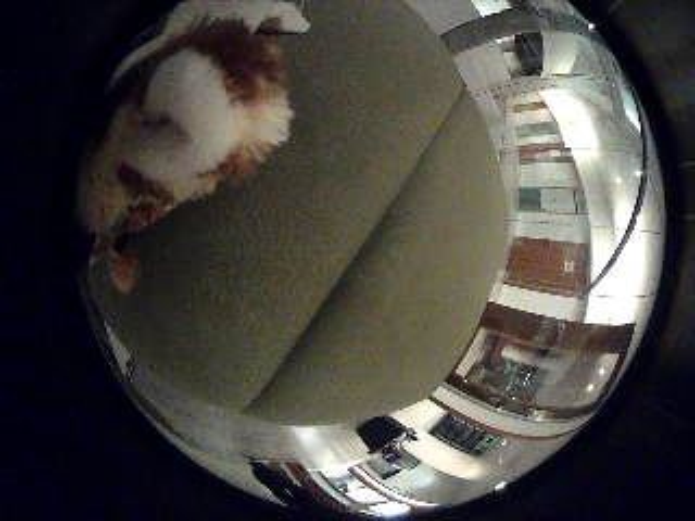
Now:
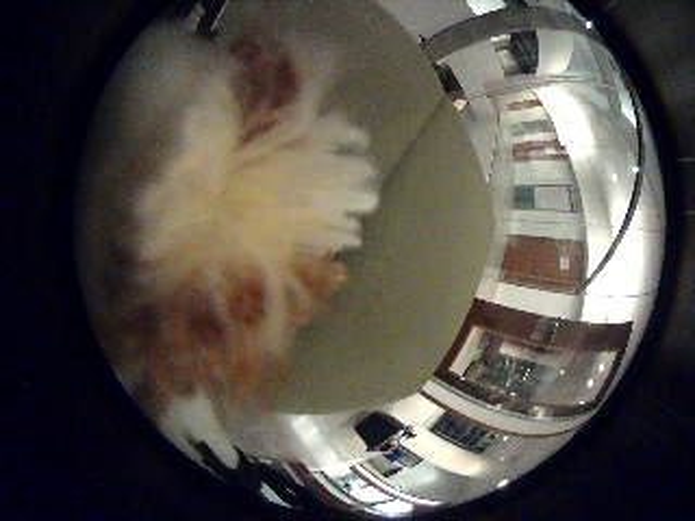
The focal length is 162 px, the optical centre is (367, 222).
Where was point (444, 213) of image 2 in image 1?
[466, 209]
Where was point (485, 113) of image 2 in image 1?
[491, 115]
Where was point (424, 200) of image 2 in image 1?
[449, 193]
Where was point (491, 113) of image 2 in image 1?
[498, 115]
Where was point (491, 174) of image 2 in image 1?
[499, 178]
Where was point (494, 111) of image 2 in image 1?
[500, 113]
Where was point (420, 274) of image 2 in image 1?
[443, 273]
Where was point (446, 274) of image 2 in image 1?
[465, 274]
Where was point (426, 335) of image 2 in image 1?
[442, 339]
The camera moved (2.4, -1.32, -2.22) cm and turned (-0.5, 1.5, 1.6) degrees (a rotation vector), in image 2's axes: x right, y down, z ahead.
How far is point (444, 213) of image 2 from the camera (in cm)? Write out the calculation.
Same point in image 1: (466, 209)
Lens distortion: too large to triangulate
Depth ≈ 28.2 cm
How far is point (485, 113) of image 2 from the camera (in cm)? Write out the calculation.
Same point in image 1: (491, 115)
Lens distortion: too large to triangulate
Depth ≈ 334.3 cm
